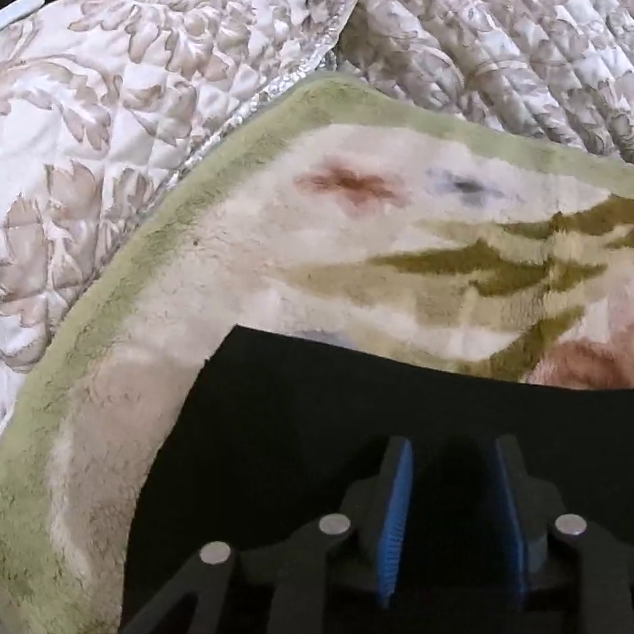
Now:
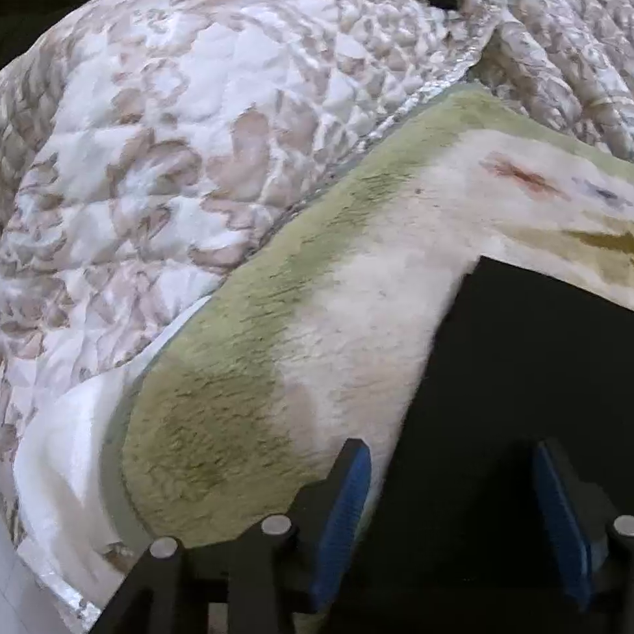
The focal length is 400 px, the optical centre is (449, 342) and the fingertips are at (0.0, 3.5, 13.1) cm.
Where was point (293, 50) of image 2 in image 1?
[65, 110]
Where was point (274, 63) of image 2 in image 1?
[42, 135]
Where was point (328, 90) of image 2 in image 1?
[111, 139]
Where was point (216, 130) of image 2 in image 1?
out of view
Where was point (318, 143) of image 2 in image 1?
[107, 201]
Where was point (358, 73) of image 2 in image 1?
[156, 103]
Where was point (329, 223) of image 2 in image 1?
[104, 303]
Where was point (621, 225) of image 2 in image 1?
[472, 231]
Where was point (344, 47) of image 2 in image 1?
[133, 80]
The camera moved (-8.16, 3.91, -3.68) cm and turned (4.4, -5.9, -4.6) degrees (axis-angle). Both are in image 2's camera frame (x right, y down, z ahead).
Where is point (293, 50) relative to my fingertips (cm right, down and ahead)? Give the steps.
Match in image 1: (65, 110)
Lens distortion: too large to triangulate
Estimated depth ~ 16.0 cm
Right of the camera ~ -8.3 cm
Down from the camera ~ -15.7 cm
From the fingertips = (right, down, depth) - fingertips = (-8.3, -15.7, 16.0) - (0.0, 3.5, 13.1) = (-8.3, -19.2, 2.9) cm
If I closed now, would that point be between the fingertips? no
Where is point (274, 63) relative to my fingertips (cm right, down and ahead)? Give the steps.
Match in image 1: (42, 135)
Lens distortion: too large to triangulate
Estimated depth ~ 15.1 cm
Right of the camera ~ -8.8 cm
Down from the camera ~ -14.1 cm
From the fingertips = (right, down, depth) - fingertips = (-8.8, -14.1, 15.1) - (0.0, 3.5, 13.1) = (-8.8, -17.6, 2.0) cm
If I closed now, would that point be between the fingertips? no
